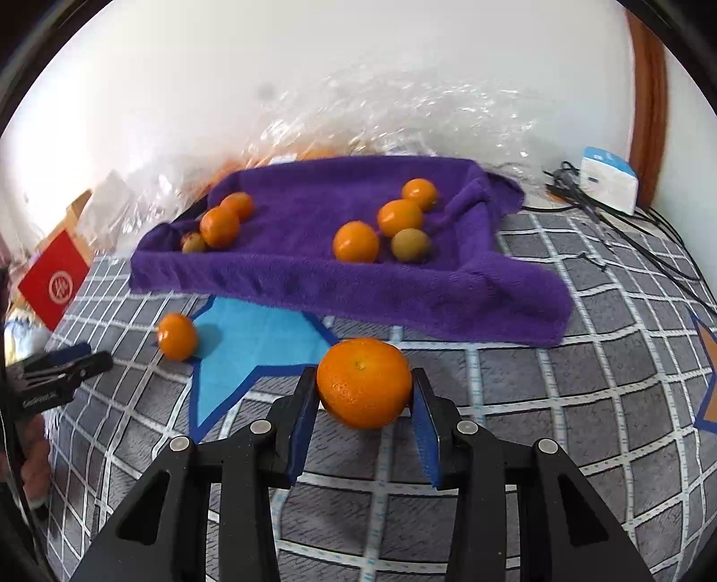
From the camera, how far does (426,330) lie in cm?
15.3

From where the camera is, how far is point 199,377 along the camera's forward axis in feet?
0.50

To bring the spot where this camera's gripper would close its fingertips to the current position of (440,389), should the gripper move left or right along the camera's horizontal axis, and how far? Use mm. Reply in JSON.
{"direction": "right", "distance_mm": 37}

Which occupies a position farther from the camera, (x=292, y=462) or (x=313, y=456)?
(x=313, y=456)

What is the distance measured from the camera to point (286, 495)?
0.10 metres

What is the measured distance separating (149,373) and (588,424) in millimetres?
278

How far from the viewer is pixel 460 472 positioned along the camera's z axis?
6.0 cm

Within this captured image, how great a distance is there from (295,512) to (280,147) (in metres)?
0.45

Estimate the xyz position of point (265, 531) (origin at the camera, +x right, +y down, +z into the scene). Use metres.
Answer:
(-0.020, 0.047, 0.040)

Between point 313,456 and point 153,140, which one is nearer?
point 313,456

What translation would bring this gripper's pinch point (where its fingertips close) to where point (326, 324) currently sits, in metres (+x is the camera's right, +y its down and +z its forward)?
(-0.025, -0.024, 0.040)

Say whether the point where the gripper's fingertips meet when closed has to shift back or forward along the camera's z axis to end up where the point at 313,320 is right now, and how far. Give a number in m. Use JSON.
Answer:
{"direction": "forward", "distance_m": 0.043}

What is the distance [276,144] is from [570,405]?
469 millimetres

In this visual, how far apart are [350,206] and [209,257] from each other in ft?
0.48

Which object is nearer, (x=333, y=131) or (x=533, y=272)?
(x=533, y=272)

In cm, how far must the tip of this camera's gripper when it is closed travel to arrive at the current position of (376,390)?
3.5

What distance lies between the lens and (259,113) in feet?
1.28

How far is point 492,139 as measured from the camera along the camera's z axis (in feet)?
0.99

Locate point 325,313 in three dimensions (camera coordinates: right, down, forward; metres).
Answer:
(-0.024, 0.005, 0.172)

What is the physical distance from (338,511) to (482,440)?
71 millimetres

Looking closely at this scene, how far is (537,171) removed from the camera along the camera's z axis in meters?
0.29

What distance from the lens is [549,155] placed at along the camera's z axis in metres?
0.35

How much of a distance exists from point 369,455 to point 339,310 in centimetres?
8.6

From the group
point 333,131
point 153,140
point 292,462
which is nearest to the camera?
point 292,462

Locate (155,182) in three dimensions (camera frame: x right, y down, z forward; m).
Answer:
(-0.358, -0.211, 0.339)

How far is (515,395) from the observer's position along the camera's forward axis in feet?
0.39

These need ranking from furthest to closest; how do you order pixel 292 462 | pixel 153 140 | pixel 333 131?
1. pixel 153 140
2. pixel 333 131
3. pixel 292 462
